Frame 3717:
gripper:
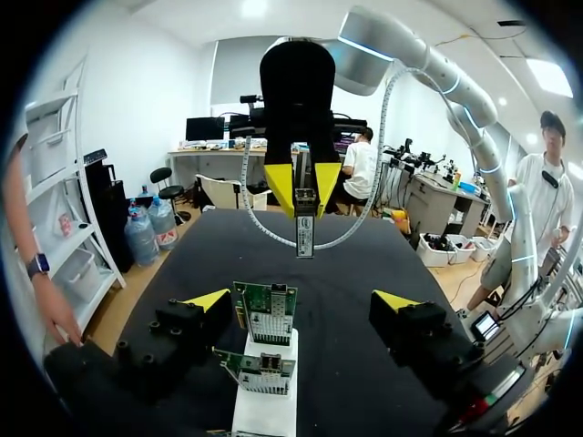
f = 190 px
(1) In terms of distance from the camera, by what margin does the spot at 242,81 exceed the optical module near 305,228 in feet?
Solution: About 7.0 feet.
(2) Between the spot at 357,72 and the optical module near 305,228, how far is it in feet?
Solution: Roughly 0.9 feet.
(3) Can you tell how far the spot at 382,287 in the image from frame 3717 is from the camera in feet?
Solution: Depth: 1.2 feet.
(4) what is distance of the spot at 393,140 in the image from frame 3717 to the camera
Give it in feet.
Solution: 8.5 feet or so.
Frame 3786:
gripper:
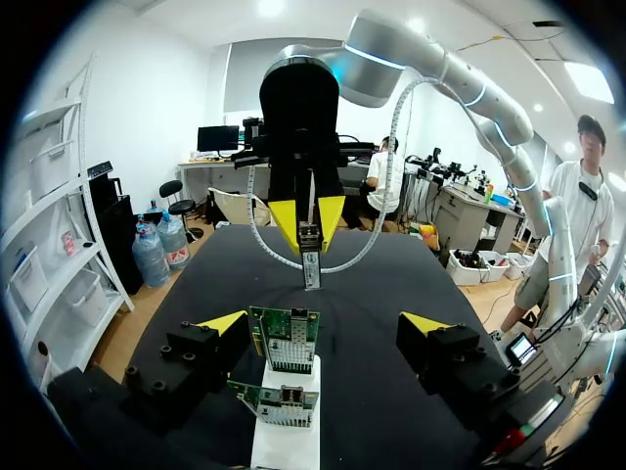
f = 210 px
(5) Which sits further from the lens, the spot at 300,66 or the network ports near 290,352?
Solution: The more distant is the network ports near 290,352.
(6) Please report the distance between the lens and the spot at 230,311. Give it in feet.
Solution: Estimated at 1.1 feet.
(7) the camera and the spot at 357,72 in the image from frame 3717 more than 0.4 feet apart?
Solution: Yes
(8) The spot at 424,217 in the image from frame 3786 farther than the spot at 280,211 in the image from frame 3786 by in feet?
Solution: 6.9 feet behind.
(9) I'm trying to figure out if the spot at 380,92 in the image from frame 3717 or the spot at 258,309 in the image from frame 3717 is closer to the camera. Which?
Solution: The spot at 258,309 in the image from frame 3717, it seems.
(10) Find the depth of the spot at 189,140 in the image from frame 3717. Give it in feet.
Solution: 7.6 feet, roughly.
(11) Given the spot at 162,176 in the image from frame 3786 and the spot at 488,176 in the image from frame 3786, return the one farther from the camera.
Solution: The spot at 488,176 in the image from frame 3786 is more distant.
